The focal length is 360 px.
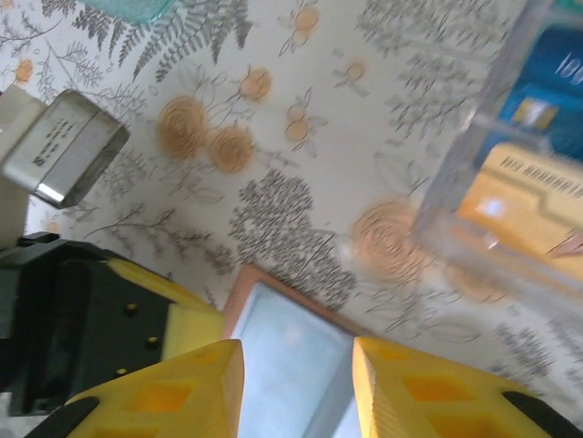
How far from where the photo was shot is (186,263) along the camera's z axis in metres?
0.225

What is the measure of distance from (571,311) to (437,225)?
6.3 cm

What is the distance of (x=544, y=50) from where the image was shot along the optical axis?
107 mm

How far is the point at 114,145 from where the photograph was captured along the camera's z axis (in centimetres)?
15.3

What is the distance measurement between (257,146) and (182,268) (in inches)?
3.51

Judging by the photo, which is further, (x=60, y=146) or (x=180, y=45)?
(x=180, y=45)

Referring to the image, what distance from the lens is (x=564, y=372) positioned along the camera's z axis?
5.79 inches

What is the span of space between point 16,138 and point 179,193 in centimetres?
10.0

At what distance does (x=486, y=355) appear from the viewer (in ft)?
0.520

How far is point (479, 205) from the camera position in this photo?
135mm

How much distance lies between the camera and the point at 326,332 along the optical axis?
178 millimetres

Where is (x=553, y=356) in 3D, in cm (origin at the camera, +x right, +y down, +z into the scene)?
(11.0, 5.8, 14.8)

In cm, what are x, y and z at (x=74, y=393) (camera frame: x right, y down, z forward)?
(-8.6, 6.9, 14.3)

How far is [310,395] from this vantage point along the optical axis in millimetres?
179

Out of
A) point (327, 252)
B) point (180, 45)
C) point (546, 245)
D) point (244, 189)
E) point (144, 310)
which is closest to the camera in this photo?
point (546, 245)

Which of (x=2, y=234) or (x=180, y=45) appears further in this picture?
(x=180, y=45)

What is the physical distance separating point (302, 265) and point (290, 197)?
0.037 meters

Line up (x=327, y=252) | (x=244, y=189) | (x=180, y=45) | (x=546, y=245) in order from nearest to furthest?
(x=546, y=245) < (x=327, y=252) < (x=244, y=189) < (x=180, y=45)

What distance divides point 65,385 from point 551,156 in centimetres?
19.6

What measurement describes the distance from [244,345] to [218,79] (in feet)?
0.513

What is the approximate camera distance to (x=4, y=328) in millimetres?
116

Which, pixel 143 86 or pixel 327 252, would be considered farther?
pixel 143 86

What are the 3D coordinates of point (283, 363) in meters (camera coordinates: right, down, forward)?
(-0.004, 0.074, 0.186)
